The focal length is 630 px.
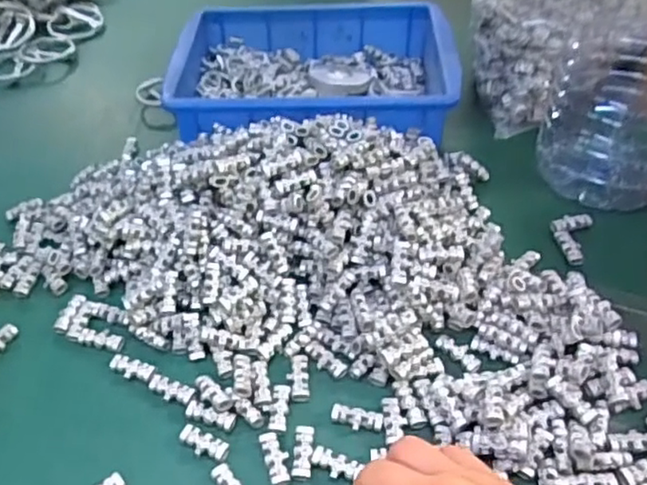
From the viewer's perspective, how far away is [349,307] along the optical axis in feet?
1.37

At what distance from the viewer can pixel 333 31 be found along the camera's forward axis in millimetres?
625

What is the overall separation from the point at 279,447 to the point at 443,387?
0.10 meters

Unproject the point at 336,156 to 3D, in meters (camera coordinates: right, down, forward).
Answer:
(0.009, -0.061, 0.446)

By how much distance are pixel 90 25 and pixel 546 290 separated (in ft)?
1.96

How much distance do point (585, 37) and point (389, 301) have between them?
0.994ft

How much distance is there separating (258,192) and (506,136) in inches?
9.91

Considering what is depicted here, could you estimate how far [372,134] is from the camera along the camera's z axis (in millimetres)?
460

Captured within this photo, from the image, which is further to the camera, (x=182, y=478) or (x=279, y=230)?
(x=279, y=230)

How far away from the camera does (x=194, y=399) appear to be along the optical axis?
1.235 ft

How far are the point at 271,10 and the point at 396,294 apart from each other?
350mm

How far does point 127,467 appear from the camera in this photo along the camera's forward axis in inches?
13.87

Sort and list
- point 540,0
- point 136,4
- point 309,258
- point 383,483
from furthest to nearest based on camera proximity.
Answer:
point 136,4
point 540,0
point 309,258
point 383,483

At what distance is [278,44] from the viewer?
0.63 metres

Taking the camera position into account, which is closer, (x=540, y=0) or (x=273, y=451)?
(x=273, y=451)

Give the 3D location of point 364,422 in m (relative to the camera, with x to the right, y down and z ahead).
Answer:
(0.024, 0.105, 0.368)

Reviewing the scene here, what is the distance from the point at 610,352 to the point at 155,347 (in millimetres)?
286

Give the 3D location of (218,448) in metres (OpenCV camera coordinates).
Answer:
(-0.060, 0.117, 0.355)

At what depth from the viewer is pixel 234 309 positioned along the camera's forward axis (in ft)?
1.35

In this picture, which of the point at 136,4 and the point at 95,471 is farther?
the point at 136,4

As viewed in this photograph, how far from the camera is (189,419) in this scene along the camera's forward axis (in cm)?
36.9

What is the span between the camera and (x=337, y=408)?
37.4 cm

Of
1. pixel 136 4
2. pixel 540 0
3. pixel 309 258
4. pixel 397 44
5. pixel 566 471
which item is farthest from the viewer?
pixel 136 4
